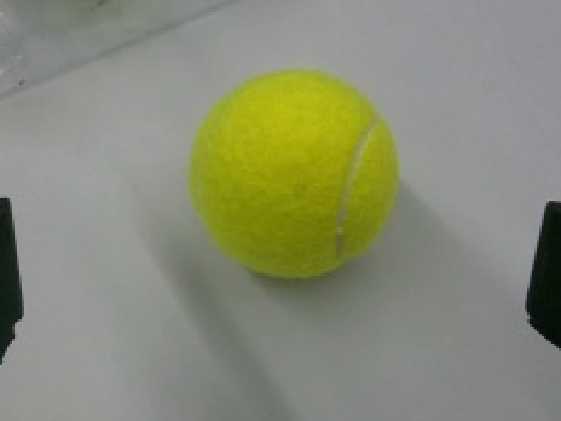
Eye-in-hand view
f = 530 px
> Can you measure the point at x=272, y=52 to the point at x=424, y=286?
[A] 124 millimeters
[B] 60 millimeters
[C] 542 millimeters
[D] 260 millimeters
[A] 124 millimeters
> How far away does the point at x=308, y=185 sit from the point where this was shot?
[A] 141 millimeters
[B] 88 millimeters
[A] 141 millimeters
> Where along the depth axis is the point at x=315, y=366, counting from the camera?
[A] 302 millimeters
[B] 177 millimeters
[C] 61 millimeters
[D] 104 millimeters
[B] 177 millimeters
> Is the camera closer to the point at x=267, y=146 than to the point at x=272, y=52?
[A] No
[B] Yes
[B] Yes
> In the actual world, the point at x=315, y=366 is how far from the point at x=267, y=146?
[A] 156 millimeters
[B] 20 millimeters
[C] 39 millimeters
[D] 78 millimeters
[D] 78 millimeters
> Would you say the point at x=187, y=71 is behind the point at x=424, y=286, depth-wise, from the camera's view?
[A] Yes
[B] No
[A] Yes
